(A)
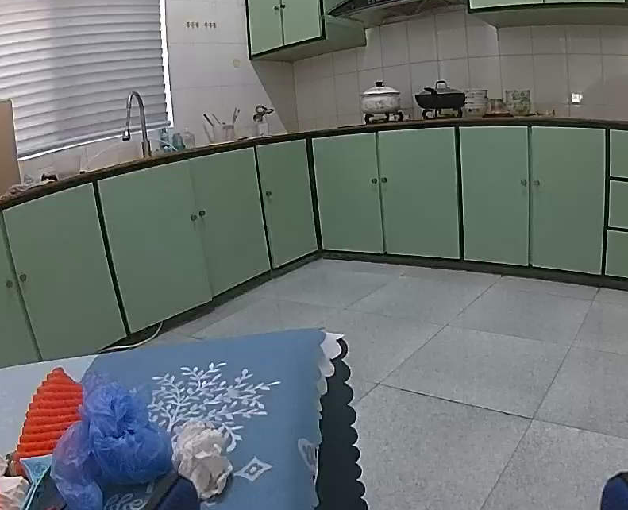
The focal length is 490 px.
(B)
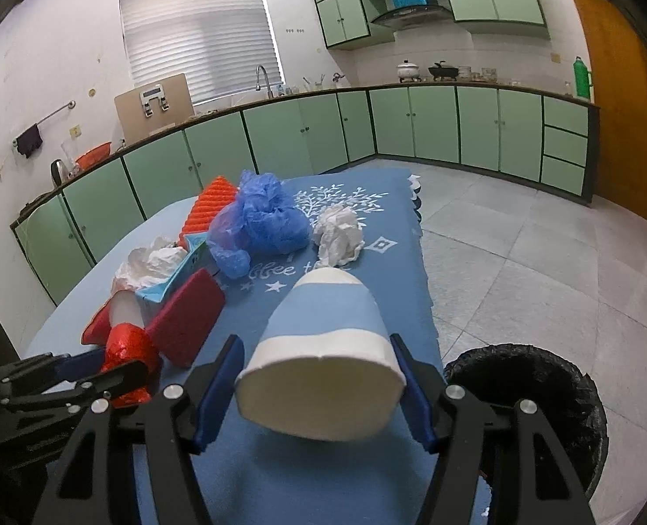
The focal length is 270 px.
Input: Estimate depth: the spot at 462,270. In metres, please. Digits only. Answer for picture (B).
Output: 0.96
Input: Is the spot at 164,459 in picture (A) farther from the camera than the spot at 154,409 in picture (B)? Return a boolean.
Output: true
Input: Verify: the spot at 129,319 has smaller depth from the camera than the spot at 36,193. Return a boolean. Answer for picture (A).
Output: false
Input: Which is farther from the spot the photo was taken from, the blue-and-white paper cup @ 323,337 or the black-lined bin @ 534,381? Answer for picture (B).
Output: black-lined bin
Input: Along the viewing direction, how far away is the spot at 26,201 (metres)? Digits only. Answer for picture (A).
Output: 1.63
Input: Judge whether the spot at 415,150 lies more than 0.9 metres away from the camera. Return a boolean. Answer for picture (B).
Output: true
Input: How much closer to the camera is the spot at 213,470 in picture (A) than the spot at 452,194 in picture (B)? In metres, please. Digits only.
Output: 1.25
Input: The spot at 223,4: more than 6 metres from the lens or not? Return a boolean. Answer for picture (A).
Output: false
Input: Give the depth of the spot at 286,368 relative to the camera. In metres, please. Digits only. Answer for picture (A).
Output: 0.52
